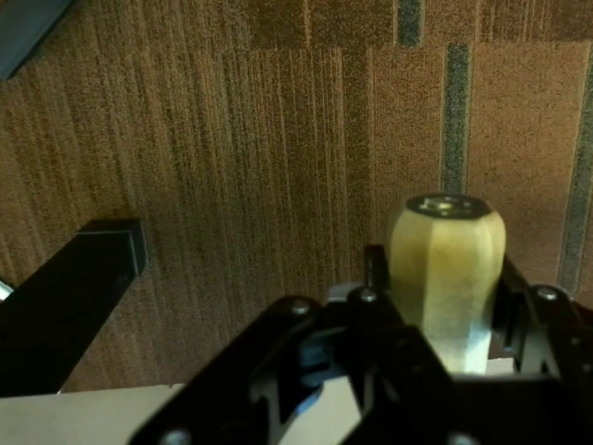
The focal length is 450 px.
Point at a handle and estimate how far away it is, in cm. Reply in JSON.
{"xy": [450, 266], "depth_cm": 12.9}
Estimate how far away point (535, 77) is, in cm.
96.1
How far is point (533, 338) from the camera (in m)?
0.114
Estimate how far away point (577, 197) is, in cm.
108.0
